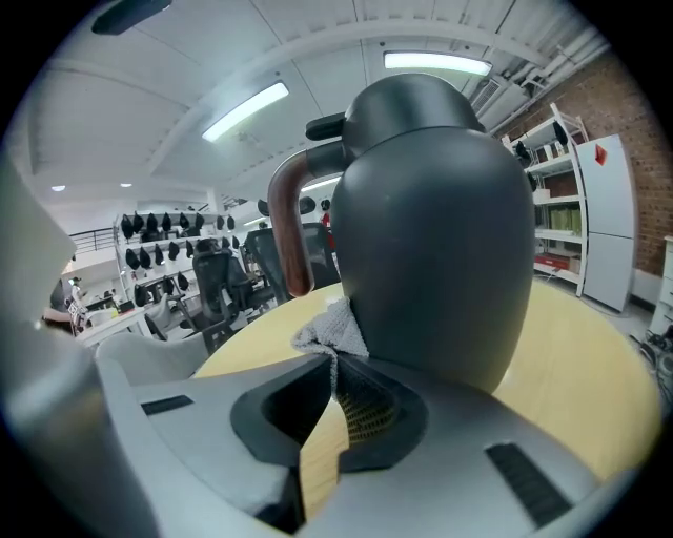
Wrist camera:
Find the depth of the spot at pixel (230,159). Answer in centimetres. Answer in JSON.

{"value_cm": 230.0}

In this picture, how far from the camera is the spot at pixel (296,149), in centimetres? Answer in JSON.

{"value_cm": 263.5}

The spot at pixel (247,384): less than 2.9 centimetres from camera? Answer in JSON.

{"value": false}

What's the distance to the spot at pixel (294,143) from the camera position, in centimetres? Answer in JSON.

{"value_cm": 248.0}

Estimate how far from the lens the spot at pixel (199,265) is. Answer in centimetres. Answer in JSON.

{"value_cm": 107.9}

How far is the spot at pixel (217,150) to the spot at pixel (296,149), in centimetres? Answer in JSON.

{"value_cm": 147.3}

